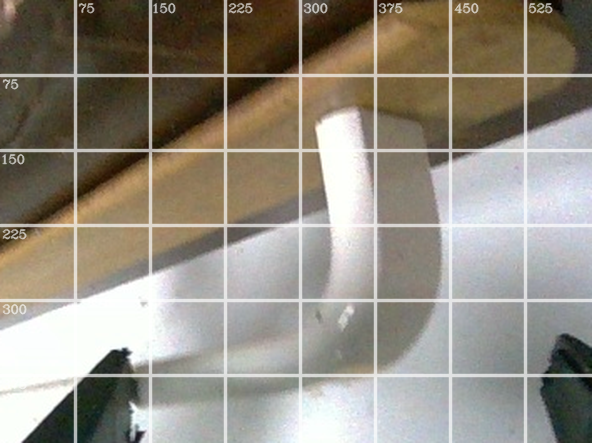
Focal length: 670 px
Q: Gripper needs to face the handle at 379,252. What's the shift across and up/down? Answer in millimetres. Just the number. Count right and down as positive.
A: +5, -30
